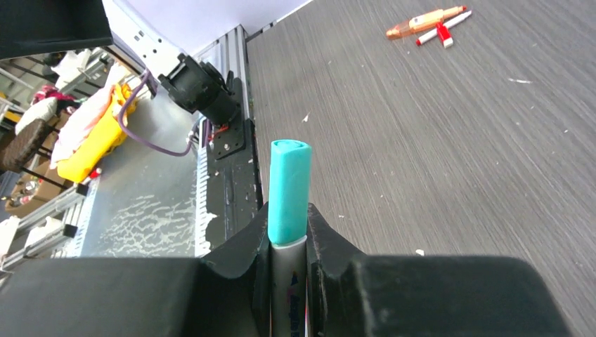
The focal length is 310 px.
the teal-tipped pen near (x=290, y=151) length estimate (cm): 3.2
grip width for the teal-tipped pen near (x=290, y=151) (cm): 1.2
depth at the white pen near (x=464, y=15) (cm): 43.9
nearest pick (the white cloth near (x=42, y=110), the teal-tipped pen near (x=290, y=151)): teal-tipped pen
